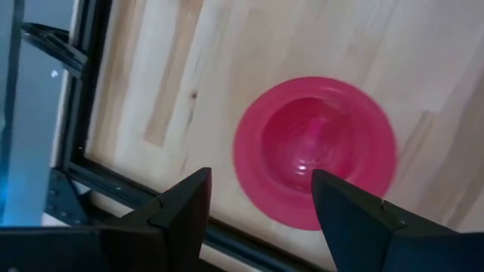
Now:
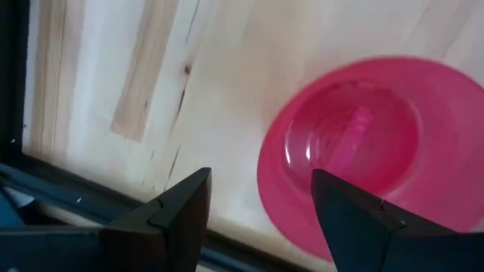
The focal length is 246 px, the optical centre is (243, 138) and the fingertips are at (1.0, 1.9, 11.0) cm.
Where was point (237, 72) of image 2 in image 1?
[227, 96]
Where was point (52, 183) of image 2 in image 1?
[102, 178]
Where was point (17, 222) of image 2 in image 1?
[77, 207]
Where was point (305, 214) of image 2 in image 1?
[286, 203]
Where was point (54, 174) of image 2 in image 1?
[103, 172]
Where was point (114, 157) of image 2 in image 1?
[145, 159]
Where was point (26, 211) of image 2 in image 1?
[83, 198]
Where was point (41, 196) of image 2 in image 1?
[94, 187]
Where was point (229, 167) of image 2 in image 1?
[223, 167]
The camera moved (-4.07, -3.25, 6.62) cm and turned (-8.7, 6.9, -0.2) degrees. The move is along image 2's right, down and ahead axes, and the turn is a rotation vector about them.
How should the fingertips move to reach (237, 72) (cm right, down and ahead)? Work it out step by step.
Match in image 1: (227, 96)
Lens distortion: small
With the camera's turn undone = (227, 96) rotated by (8.7, -6.9, 0.2) degrees = (196, 55)
Shift in x = 196 - 237 = -41 px
Pixels from centre = 196 - 243 = -47 px
Depth = (focal length * move right - pixels from centre * move ahead) / shift = (246 * (-4.07) - (-47) * 6.62) / (-41) = (-1001.22 - (-311.14)) / (-41) = -690.08 / (-41) = 16.8 cm
Right of the camera = (x - centre x) * depth / focal length = (237 - 243) * 16.8 / 246 = -0.4 cm
Down from the camera = (y - centre y) * depth / focal length = (72 - 138) * 16.8 / 246 = -4.5 cm
From the fingertips = (right, down, depth) - fingertips = (-0.4, -4.5, 16.8) - (1.0, 1.9, 11.0) = (-1.4, -6.4, 5.8) cm
Between the fingers? no
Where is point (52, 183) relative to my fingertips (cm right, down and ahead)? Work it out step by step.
Match in image 1: (102, 178)
Lens distortion: small
With the camera's turn undone = (102, 178) rotated by (8.7, -6.9, 0.2) degrees = (62, 141)
Shift in y = 141 - 183 = -42 px
Pixels from centre = 141 - 138 = 3 px
Depth = (focal length * move down - pixels from centre * move ahead) / shift = (246 * (-3.25) - 3 * 6.62) / (-42) = (-799.5 - 19.86) / (-42) = -819.36 / (-42) = 19.5 cm
Right of the camera ~ -15.4 cm
Down from the camera ~ 3.7 cm
From the fingertips = (right, down, depth) - fingertips = (-15.4, 3.7, 19.5) - (1.0, 1.9, 11.0) = (-16.4, 1.8, 8.5) cm
Between the fingers? no
